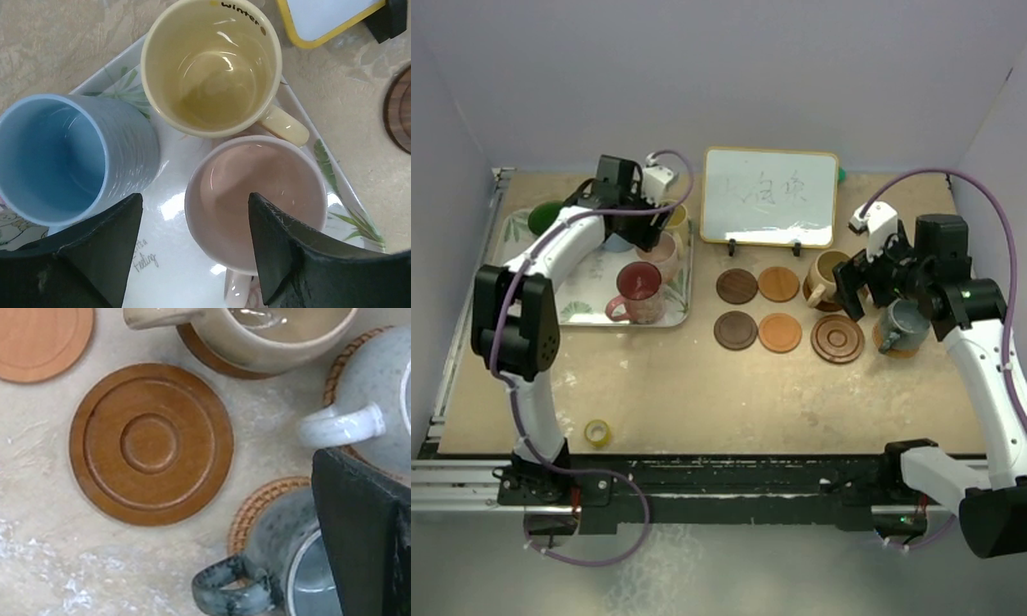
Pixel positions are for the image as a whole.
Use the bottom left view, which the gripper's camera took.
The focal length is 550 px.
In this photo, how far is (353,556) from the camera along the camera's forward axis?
12.6cm

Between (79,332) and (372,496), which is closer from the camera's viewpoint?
(372,496)

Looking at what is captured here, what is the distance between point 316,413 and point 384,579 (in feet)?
0.83

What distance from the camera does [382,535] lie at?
0.361 feet

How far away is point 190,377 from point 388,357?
0.12 metres

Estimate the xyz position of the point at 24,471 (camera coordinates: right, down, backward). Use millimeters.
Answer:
(-122, 7, -360)

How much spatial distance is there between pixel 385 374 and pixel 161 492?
15.9 cm

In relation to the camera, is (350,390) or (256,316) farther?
(256,316)

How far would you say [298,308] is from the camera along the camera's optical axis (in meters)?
0.35

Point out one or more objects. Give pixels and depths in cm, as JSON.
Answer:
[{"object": "ringed coaster", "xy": [151, 443], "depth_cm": 36.6}]

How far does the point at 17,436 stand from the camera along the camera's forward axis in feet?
1.17

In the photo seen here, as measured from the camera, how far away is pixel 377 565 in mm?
113

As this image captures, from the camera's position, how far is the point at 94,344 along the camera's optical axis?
0.36 metres

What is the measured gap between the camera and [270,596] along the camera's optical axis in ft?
1.02

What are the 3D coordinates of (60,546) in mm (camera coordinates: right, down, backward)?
(-99, 57, -369)

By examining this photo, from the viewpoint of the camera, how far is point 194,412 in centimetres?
36.6

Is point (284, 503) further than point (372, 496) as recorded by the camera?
Yes

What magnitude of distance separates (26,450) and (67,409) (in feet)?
0.13
